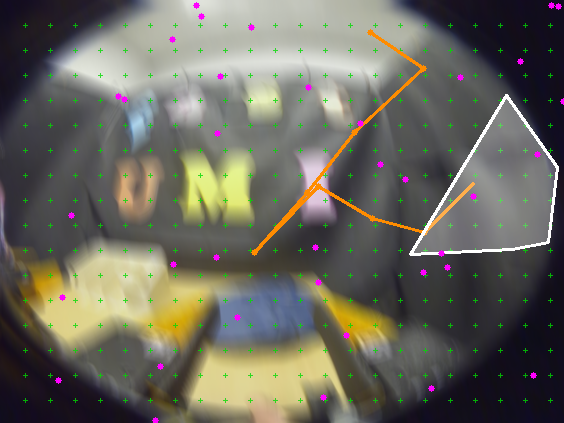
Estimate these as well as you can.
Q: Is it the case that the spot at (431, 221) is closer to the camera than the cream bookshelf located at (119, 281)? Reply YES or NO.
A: NO.
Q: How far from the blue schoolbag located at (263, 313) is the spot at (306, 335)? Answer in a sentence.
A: The Euclidean distance from the spot at (306, 335) to the blue schoolbag located at (263, 313) measures 13.0 centimeters.
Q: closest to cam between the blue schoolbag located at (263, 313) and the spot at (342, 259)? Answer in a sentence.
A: Of the blue schoolbag located at (263, 313) and the spot at (342, 259), the shallower in depth is the blue schoolbag located at (263, 313).
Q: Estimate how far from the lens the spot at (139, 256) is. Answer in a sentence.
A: The spot at (139, 256) has a depth from the camera of 57.4 centimeters.
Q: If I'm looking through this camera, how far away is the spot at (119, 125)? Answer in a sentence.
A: The spot at (119, 125) has a depth from the camera of 81.8 centimeters.
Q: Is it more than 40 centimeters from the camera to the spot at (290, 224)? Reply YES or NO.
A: YES.
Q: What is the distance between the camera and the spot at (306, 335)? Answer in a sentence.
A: Seen from the camera, the spot at (306, 335) lies at a depth of 37.7 centimeters.
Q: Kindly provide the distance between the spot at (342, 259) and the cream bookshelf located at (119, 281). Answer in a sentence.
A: The direct distance between the spot at (342, 259) and the cream bookshelf located at (119, 281) works out to 88.6 centimeters.
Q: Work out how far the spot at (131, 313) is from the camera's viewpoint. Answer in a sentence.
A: The distance between the camera and the spot at (131, 313) comes out to 37.3 centimeters.
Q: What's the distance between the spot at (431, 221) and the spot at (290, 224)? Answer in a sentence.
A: The distance from the spot at (431, 221) to the spot at (290, 224) is 62.4 centimeters.
